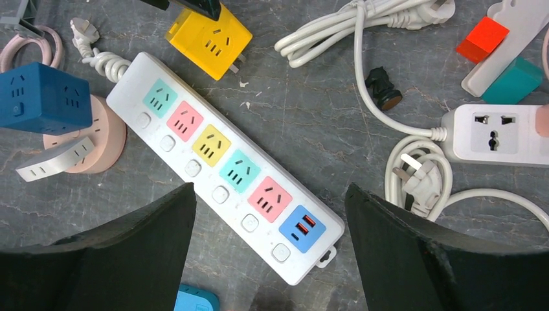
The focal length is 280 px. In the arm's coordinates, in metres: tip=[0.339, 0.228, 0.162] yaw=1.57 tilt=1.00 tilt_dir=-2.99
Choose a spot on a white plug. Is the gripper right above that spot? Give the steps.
White plug: at (422, 186)
Going straight down, the gripper lands at: (301, 186)
Error right in the picture: about 0.105 m
Error up in the picture: about -0.001 m
Picture right, in the arm's axes = (cos(yaw), sin(yaw)) = (cos(1.57), sin(1.57)) = (0.001, 1.000)
Picture up, in the arm's axes = (-sin(yaw), cos(yaw)) = (-1.000, 0.001)
Move = error right * picture right + error up * picture up = 0.105 * (0.001, 1.000) + (-0.001) * (-1.000, 0.001) = (0.001, 0.105) m
Target = tip + move = (0.339, 0.228) + (0.001, 0.105) = (0.340, 0.333) m
Length of the move = sqrt(0.001^2 + 0.105^2) = 0.105 m
Lined up (within 0.02 m)? 0.105 >= 0.02, so no
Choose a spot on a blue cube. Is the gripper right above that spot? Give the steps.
Blue cube: at (44, 95)
Going straight down, the gripper lands at: (301, 186)
Error right in the picture: about -0.254 m
Error up in the picture: about 0.091 m
Picture right, in the arm's axes = (cos(yaw), sin(yaw)) = (cos(1.57), sin(1.57)) = (0.001, 1.000)
Picture up, in the arm's axes = (-sin(yaw), cos(yaw)) = (-1.000, 0.001)
Move = error right * picture right + error up * picture up = -0.254 * (0.001, 1.000) + 0.091 * (-1.000, 0.001) = (-0.091, -0.254) m
Target = tip + move = (0.339, 0.228) + (-0.091, -0.254) = (0.248, -0.026) m
Length of the move = sqrt((-0.091)^2 + (-0.254)^2) = 0.270 m
Lined up (within 0.02 m)? 0.270 >= 0.02, so no
